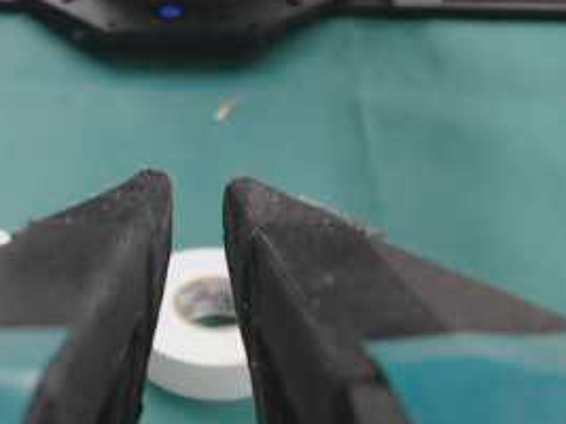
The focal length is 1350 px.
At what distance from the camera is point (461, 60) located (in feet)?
2.620

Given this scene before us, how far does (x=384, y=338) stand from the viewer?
0.107 m

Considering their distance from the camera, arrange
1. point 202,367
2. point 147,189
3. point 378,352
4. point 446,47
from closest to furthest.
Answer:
1. point 378,352
2. point 147,189
3. point 202,367
4. point 446,47

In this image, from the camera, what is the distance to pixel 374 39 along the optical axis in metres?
0.813

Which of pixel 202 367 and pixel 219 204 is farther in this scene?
pixel 219 204

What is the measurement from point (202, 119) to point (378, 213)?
4.66 inches

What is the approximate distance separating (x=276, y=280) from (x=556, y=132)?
0.629 meters

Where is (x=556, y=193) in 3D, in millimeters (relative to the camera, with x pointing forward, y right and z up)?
(689, 134, 9)

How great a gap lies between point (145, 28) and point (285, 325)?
64.7cm

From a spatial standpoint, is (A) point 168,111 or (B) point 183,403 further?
(A) point 168,111

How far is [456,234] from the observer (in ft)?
2.141

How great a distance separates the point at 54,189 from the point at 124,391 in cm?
53.0

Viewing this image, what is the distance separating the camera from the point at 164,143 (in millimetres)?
703

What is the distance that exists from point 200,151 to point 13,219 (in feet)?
0.356

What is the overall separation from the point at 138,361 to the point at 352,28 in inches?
26.96

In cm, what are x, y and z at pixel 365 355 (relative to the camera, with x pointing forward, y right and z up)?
(10.4, 0.6, -1.1)

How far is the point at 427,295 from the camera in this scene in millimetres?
118

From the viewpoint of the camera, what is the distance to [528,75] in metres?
0.789

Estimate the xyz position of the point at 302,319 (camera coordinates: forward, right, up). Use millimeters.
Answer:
(114, 2, -9)

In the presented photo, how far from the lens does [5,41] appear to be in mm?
785

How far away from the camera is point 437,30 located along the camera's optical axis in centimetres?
82.9

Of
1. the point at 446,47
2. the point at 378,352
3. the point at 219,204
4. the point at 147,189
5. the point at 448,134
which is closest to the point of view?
the point at 378,352

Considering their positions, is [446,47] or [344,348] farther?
[446,47]
